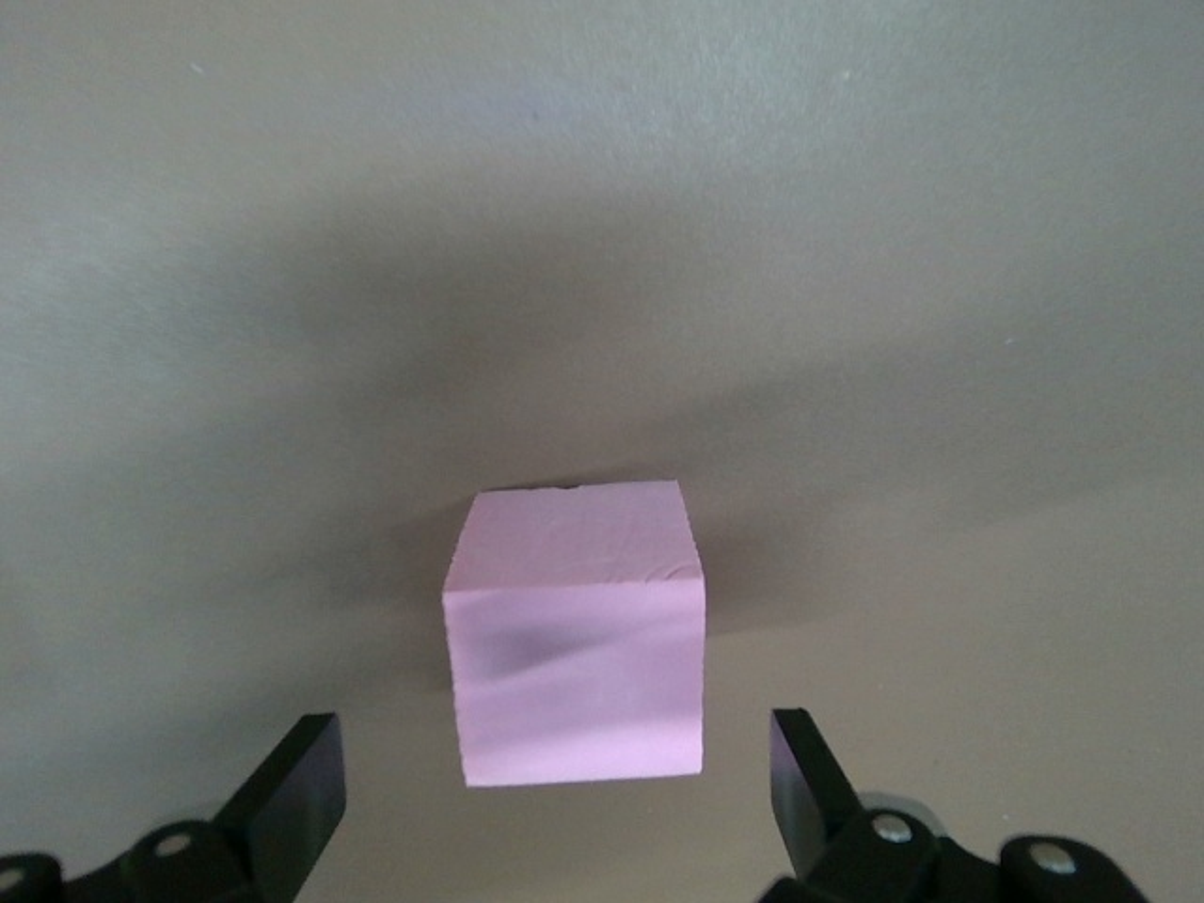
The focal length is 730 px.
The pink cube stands 2.5 inches high.
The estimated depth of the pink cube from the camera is 6.6 inches.
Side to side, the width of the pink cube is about 2.3 inches.
